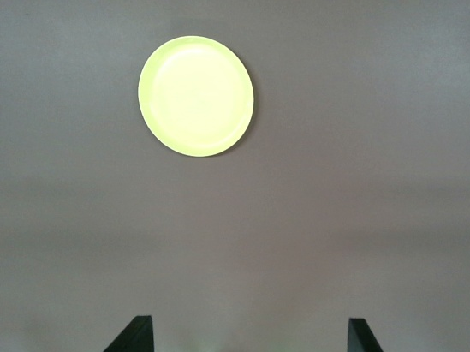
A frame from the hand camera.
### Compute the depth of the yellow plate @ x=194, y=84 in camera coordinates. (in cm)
54 centimetres

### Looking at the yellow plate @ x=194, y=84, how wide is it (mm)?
184 millimetres

